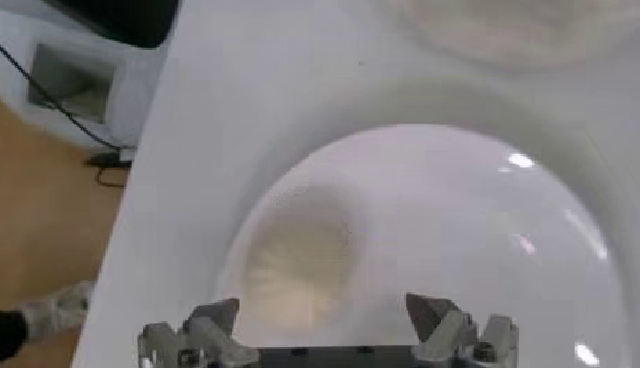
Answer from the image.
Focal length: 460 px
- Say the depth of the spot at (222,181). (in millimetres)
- 375 mm
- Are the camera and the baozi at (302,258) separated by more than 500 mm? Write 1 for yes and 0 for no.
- 0
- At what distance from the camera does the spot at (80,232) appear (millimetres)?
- 1150 mm
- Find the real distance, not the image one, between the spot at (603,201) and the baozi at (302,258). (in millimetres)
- 254 mm
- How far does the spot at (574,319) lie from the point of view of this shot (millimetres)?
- 357 mm
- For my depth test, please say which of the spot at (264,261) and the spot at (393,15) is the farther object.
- The spot at (393,15)
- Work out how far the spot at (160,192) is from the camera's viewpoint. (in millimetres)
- 373 mm
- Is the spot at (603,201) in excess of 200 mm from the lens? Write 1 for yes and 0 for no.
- 1
